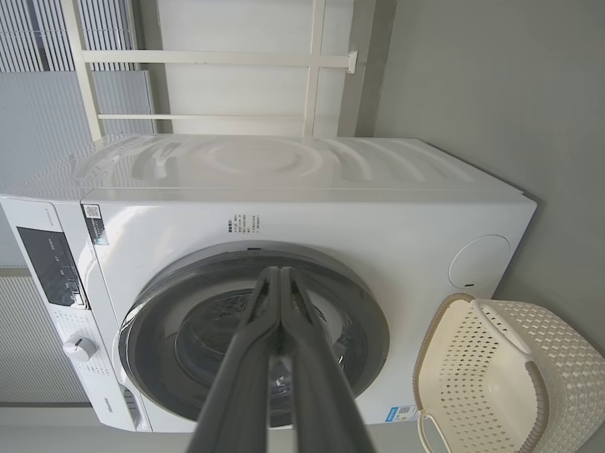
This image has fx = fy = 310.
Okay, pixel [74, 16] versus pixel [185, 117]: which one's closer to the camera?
pixel [74, 16]
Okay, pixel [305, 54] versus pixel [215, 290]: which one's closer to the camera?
pixel [215, 290]
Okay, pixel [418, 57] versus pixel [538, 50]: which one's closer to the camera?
pixel [538, 50]
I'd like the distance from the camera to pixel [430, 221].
18.7 inches
